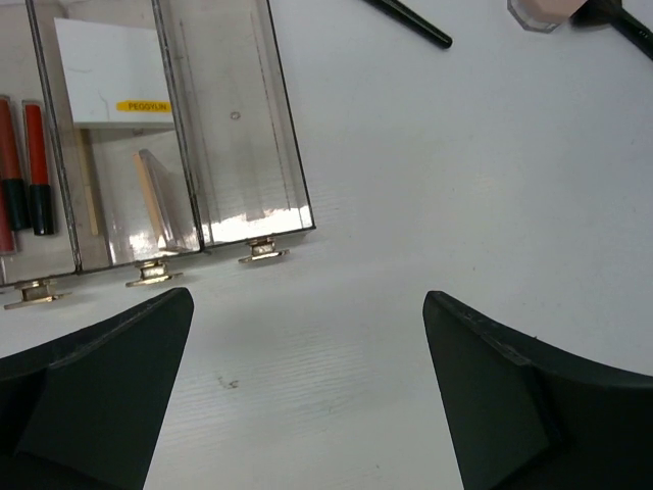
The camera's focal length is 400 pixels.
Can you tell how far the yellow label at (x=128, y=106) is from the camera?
About 29.2cm
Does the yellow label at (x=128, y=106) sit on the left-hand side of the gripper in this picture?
Yes
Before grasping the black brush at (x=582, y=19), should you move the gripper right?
Yes
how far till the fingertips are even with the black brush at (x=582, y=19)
About 33.2cm
